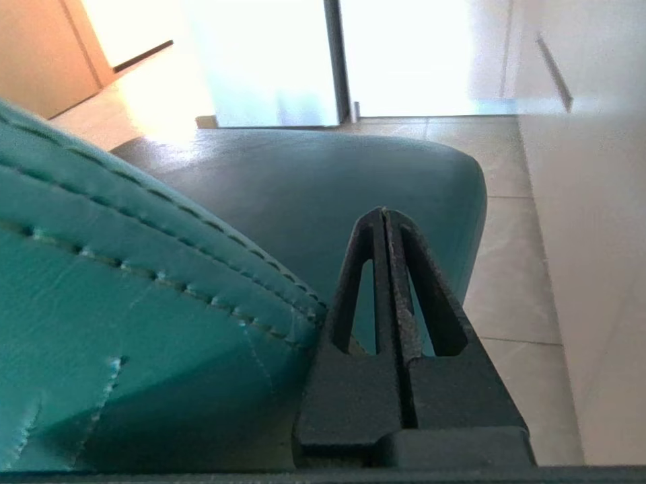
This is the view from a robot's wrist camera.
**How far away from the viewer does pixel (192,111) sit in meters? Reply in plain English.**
From the lens, pixel (192,111) is about 2.15 m away.

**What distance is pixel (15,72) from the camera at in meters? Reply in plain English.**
The estimated depth of pixel (15,72) from the camera is 2.12 m.

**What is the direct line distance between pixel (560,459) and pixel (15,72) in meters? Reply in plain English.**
The distance from pixel (560,459) to pixel (15,72) is 2.63 m.

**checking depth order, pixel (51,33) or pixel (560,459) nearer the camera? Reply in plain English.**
Comparing how far pixel (51,33) and pixel (560,459) are from the camera, the nearer is pixel (560,459).

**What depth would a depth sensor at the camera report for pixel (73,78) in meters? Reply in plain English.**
Pixel (73,78) appears at a camera distance of 2.40 m.

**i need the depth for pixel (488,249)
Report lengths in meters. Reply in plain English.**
The image puts pixel (488,249) at a depth of 1.08 m.

